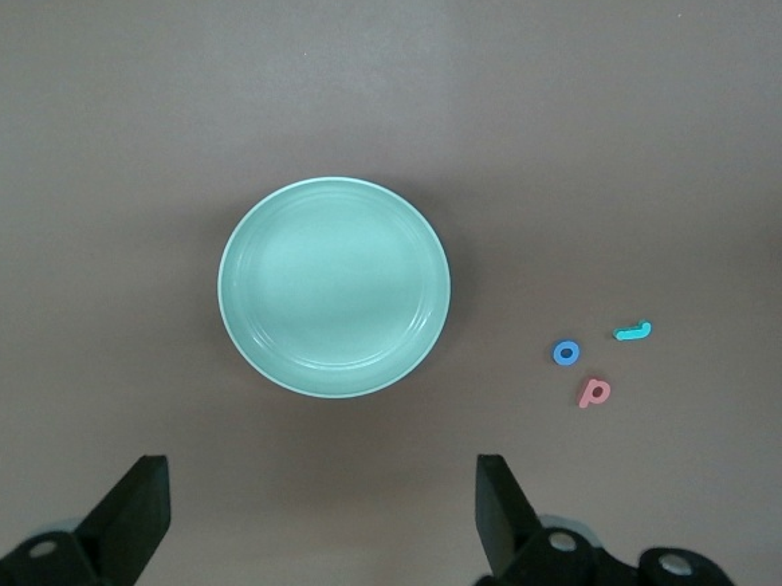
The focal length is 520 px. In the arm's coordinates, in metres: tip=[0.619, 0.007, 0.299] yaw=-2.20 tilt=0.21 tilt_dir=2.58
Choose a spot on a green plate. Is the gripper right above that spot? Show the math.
Green plate: at (333, 284)
Going straight down, the gripper lands at: (338, 240)
Gap right in the picture ~ -0.005 m
Gap up in the picture ~ -0.041 m
Picture right, in the arm's axes = (cos(yaw), sin(yaw)) = (cos(-2.20), sin(-2.20)) = (-0.589, -0.808)
Picture up, in the arm's axes = (-sin(yaw), cos(yaw)) = (0.808, -0.589)
Move = gap right * picture right + gap up * picture up = -0.005 * (-0.589, -0.808) + (-0.041) * (0.808, -0.589) = (-0.030, 0.028) m
Goal = tip + move = (0.619, 0.007) + (-0.030, 0.028) = (0.589, 0.035) m
Distance to move = sqrt((-0.030)**2 + 0.028**2) = 0.041 m
Lined up (within 0.02 m)? 0.041 >= 0.02, so no
